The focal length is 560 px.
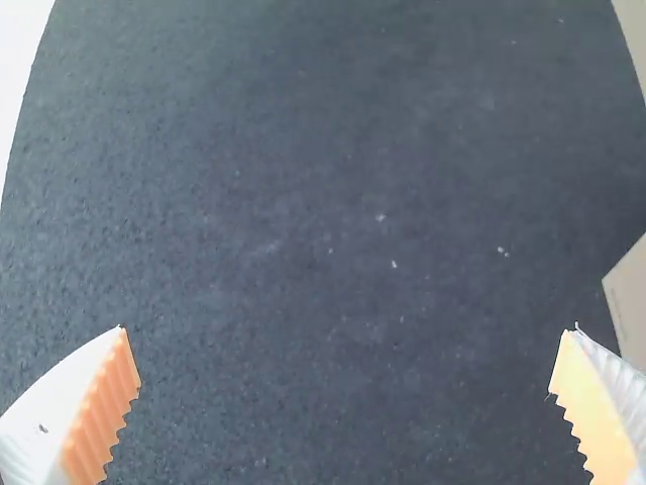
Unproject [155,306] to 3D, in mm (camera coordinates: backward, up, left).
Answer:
(-321, -33, 117)

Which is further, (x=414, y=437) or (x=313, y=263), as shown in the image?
(x=313, y=263)

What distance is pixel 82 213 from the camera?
1.151 feet

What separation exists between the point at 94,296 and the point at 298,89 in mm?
201

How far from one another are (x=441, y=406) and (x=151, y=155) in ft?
0.835

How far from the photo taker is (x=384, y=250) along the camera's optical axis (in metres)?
0.330

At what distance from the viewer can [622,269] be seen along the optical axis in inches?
11.63

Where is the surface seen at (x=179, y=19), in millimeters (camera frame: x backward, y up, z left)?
(-425, 202, 147)

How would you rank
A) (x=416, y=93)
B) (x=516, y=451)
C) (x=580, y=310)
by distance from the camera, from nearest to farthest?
(x=516, y=451) → (x=580, y=310) → (x=416, y=93)

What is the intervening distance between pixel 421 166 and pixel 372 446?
0.577 feet

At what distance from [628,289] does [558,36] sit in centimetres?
22.8

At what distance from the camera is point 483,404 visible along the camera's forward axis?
291 millimetres

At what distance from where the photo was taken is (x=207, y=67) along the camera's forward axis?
15.65 inches

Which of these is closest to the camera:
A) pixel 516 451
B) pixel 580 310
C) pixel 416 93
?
pixel 516 451

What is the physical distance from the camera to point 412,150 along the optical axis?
14.06 inches

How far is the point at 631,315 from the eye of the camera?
28.6 cm

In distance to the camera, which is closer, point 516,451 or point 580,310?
point 516,451

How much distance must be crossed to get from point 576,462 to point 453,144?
0.714 ft

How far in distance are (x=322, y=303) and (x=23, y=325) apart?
0.688 feet

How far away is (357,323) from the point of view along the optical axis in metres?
0.313

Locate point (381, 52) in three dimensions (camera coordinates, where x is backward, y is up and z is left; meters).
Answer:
(-0.393, 0.150, -0.025)

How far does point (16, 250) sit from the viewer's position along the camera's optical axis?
1.123 feet

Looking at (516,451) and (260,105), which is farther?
(260,105)
